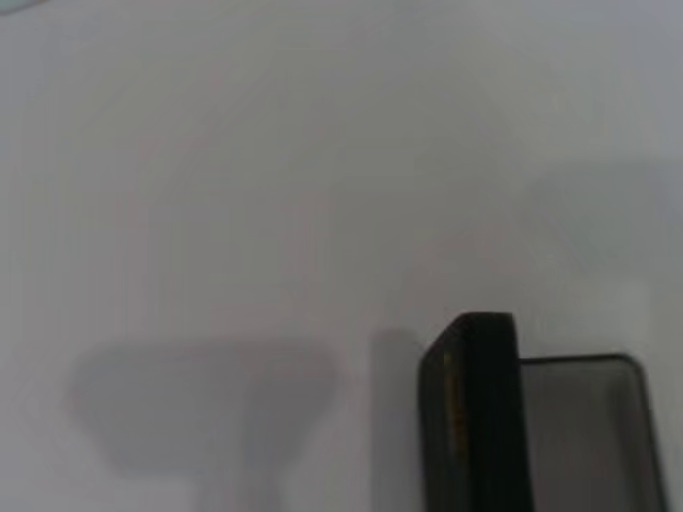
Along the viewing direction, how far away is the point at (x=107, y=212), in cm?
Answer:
33.3 cm
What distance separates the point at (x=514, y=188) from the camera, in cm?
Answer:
32.8 cm
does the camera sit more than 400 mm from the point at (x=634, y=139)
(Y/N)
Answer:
N
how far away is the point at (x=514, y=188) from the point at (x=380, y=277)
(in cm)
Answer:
8.3 cm
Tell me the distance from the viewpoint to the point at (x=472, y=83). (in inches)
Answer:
13.8 in
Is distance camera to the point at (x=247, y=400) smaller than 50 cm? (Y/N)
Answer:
Y
